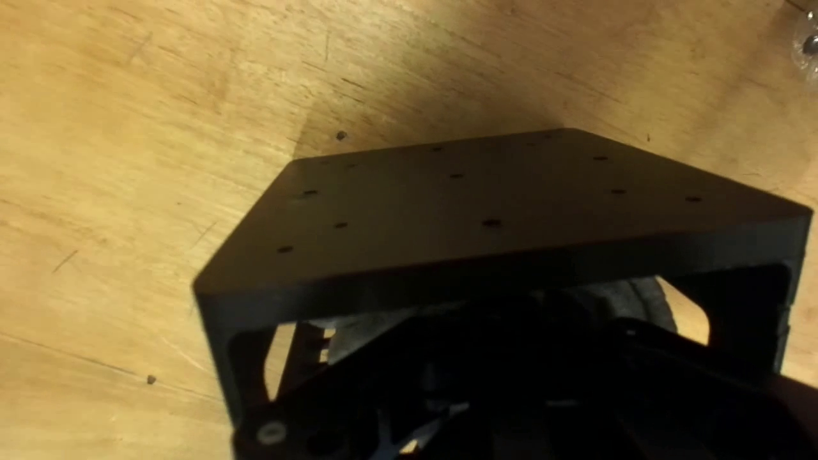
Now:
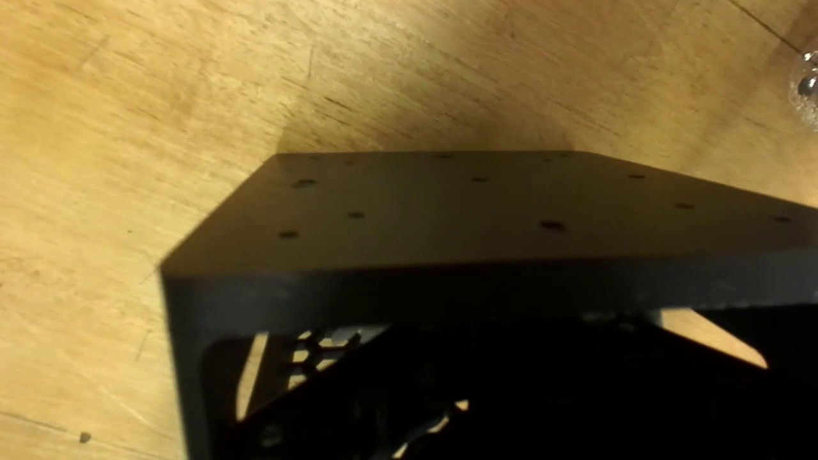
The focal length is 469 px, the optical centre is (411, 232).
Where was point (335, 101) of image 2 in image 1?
[350, 81]
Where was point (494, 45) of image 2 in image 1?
[496, 21]
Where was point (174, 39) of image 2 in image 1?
[207, 32]
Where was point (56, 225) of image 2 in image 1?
[118, 200]
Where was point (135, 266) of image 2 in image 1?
[185, 234]
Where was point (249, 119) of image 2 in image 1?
[275, 101]
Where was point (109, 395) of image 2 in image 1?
[169, 344]
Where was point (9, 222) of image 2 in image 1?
[80, 198]
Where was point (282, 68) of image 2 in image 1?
[302, 53]
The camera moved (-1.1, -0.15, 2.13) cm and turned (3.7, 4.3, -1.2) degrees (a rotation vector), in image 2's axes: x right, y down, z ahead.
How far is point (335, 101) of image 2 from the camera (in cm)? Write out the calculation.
Match in image 1: (350, 81)
Lens distortion: small
Without the rotation = (350, 81) rotated by (-3.7, -4.3, 1.2) degrees = (318, 111)
Shift in x = 318 − 335 = -17 px
Pixels from centre = 318 − 411 = -93 px
Depth = (focal length × move right − pixels from centre × move ahead) / shift = (469 × (-1.1) − (-93) × 2.13) / (-17) = (-515.9 − (-198.09)) / (-17) = -317.81 / (-17) = 18.7 cm
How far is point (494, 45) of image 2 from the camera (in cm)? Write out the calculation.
Match in image 1: (496, 21)
Lens distortion: small
Without the rotation = (496, 21) rotated by (-3.7, -4.3, 1.2) degrees = (462, 60)
Shift in x = 462 − 494 = -32 px
Pixels from centre = 462 − 411 = 51 px
Depth = (focal length × move right − pixels from centre × move ahead) / shift = (469 × (-1.1) − 51 × 2.13) / (-32) = (-515.9 − 108.63) / (-32) = -624.53 / (-32) = 19.5 cm
